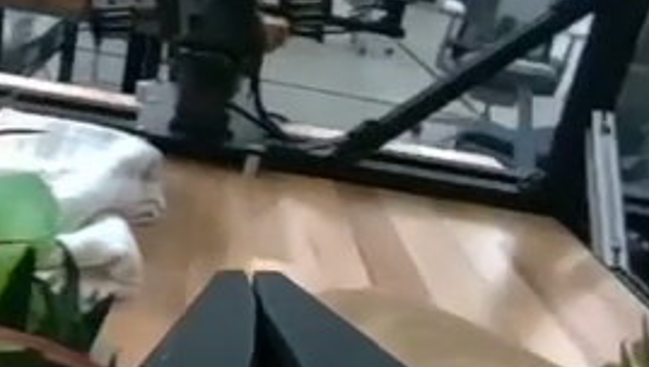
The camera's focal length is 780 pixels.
nearer the camera? pixel (x=616, y=68) or pixel (x=6, y=59)
A. pixel (x=616, y=68)
B. pixel (x=6, y=59)
A. pixel (x=616, y=68)
Length of the straight line joining pixel (x=616, y=68) and pixel (x=25, y=218)?
A. 302.2 cm
B. 67.7 cm
C. 32.0 cm
D. 143.0 cm
B. 67.7 cm
Is pixel (x=25, y=218) at a shallower depth than pixel (x=553, y=249)?
A. Yes
B. No
A. Yes
For this image, determine the depth of pixel (x=145, y=344).
A. 43.7 cm
B. 90.2 cm
A. 43.7 cm
please estimate depth for pixel (x=587, y=317)
A. 61.0 cm
B. 41.6 cm
A. 61.0 cm
